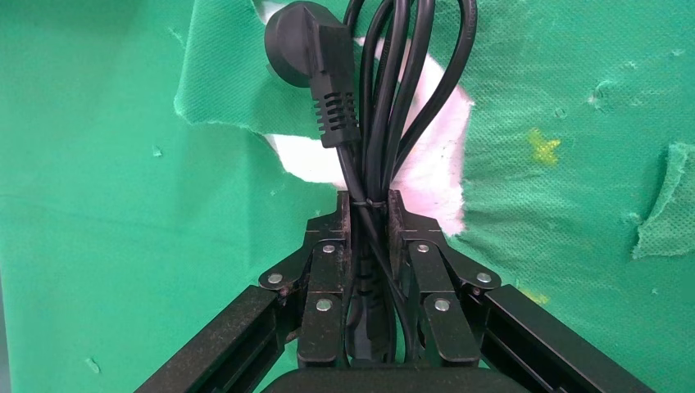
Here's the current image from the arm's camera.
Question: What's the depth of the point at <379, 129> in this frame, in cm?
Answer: 14.5 centimeters or so.

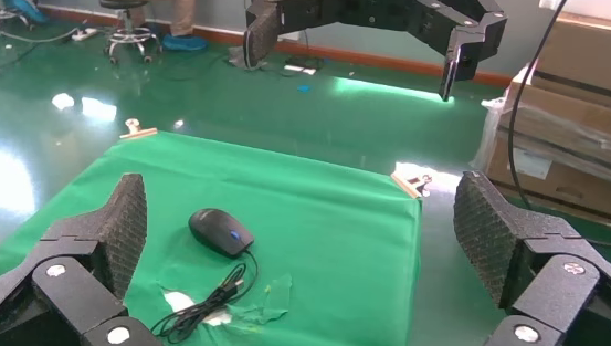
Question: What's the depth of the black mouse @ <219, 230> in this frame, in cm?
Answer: 69.9 centimeters or so.

